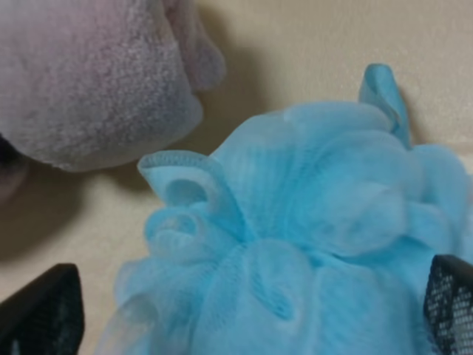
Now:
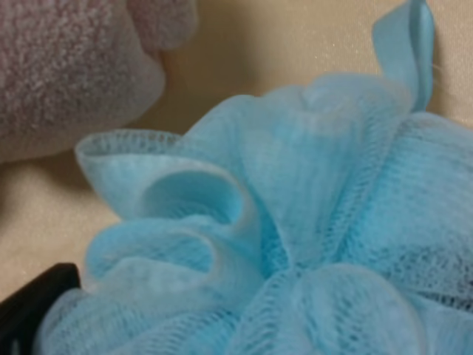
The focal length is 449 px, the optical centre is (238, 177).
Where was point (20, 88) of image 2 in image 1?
[116, 120]
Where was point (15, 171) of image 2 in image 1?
[90, 178]
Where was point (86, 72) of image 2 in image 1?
[158, 109]
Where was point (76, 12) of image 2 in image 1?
[155, 74]
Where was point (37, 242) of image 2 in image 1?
[106, 229]
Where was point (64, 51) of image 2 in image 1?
[146, 96]
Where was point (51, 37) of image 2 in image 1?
[139, 88]
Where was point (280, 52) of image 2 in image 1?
[284, 87]
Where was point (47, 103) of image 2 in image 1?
[131, 129]
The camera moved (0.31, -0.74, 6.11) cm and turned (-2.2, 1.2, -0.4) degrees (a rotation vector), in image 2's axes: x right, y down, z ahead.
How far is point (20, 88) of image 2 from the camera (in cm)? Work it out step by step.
Same point in image 1: (116, 120)
Lens distortion: small
Corrected for the turn = (116, 120) rotated by (2.2, -1.2, 0.4) degrees = (106, 101)
Shift in x = 106 − 20 = 86 px
Pixels from centre = 106 − 238 = -132 px
Depth = (focal length × move right − pixels from centre × move ahead) ÷ shift = (449 × 0.31 − (-132) × 6.11) ÷ 86 = (139.19 − (-806.52)) ÷ 86 = 945.71 ÷ 86 = 11.0 cm
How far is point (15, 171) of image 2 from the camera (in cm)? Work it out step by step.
Same point in image 1: (90, 178)
Lens distortion: small
Corrected for the turn = (90, 178) rotated by (2.2, -1.2, 0.4) degrees = (79, 160)
Shift in x = 79 − 15 = 64 px
Pixels from centre = 79 − 238 = -159 px
Depth = (focal length × move right − pixels from centre × move ahead) ÷ shift = (449 × 0.31 − (-159) × 6.11) ÷ 64 = (139.19 − (-971.49)) ÷ 64 = 1110.68 ÷ 64 = 17.4 cm
